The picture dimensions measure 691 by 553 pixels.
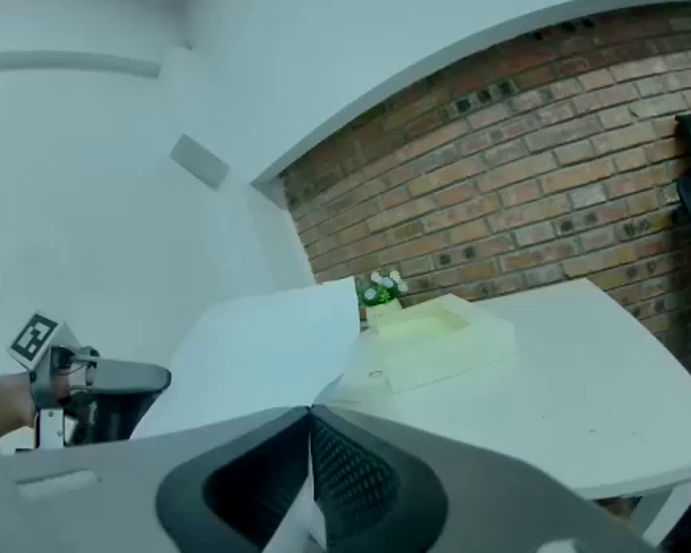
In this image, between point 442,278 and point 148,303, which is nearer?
point 148,303

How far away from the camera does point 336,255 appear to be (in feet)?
2.993

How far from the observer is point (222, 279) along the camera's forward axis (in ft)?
2.503

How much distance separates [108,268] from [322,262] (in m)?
0.735

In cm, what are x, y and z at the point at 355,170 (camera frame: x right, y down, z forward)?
(4.1, -36.6, 79.9)

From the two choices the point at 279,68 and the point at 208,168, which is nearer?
the point at 279,68

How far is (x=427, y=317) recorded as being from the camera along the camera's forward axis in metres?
0.692

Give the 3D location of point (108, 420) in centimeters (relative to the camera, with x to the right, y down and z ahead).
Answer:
(-25.0, 15.5, 15.7)

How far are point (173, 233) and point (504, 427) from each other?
3.046 feet

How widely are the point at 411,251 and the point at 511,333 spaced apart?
0.439 m

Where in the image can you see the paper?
(262,349)

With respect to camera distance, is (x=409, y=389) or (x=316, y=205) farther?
(x=316, y=205)

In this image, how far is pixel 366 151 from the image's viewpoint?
764 mm

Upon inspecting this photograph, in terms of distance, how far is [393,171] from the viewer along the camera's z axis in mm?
741

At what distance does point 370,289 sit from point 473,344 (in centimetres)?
38.8

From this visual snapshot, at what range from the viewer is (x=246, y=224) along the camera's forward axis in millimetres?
806

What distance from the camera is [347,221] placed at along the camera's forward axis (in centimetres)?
85.9

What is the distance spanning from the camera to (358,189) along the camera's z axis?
2.656 ft
